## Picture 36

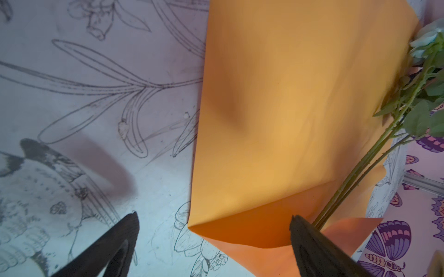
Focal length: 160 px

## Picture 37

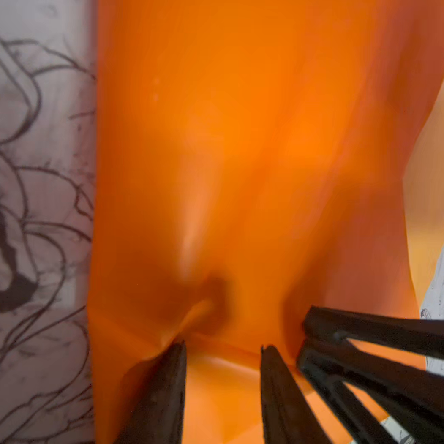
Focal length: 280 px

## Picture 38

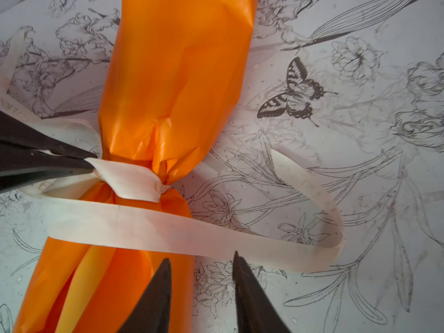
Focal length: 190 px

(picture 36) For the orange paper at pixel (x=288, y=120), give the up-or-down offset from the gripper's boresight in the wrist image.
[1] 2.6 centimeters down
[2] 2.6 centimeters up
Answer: 2
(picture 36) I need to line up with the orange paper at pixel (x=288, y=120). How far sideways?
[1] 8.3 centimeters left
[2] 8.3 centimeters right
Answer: 2
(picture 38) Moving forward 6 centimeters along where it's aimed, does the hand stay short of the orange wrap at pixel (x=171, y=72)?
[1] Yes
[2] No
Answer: 1
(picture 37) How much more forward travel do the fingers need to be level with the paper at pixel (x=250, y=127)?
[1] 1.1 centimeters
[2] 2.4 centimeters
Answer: 2
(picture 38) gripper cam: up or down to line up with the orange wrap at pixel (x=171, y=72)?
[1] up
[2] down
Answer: 1
